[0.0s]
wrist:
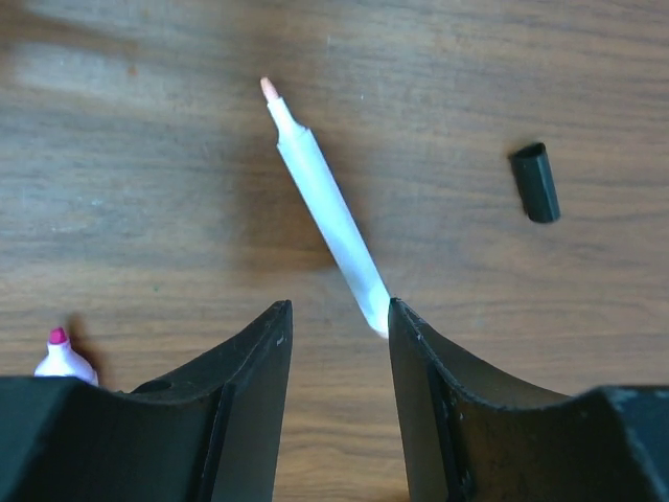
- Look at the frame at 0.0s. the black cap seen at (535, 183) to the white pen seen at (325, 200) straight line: 8.1 centimetres
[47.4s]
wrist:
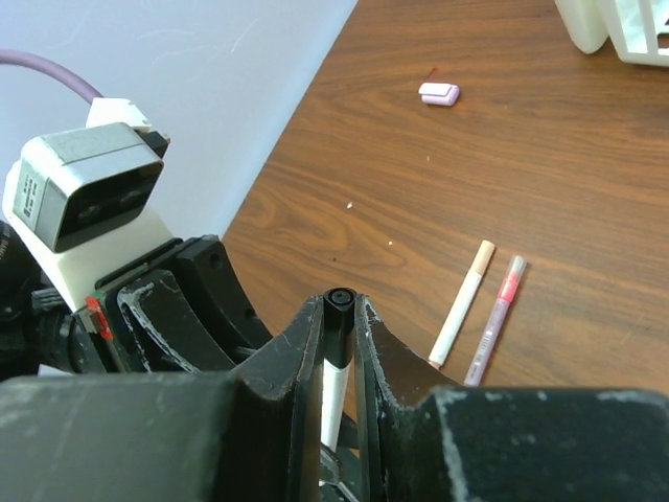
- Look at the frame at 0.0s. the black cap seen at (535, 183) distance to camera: 15.7 centimetres
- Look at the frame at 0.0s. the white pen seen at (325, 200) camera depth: 15.1 centimetres
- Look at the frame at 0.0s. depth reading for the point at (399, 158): 15.4 centimetres
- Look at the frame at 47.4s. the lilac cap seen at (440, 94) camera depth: 45.4 centimetres
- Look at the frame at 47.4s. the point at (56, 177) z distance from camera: 13.2 centimetres
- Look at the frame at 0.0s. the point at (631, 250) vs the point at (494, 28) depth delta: 5.1 centimetres
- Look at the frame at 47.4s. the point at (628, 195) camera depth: 31.6 centimetres
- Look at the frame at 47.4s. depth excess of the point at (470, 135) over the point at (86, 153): 28.9 centimetres
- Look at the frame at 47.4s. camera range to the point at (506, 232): 36.7 centimetres
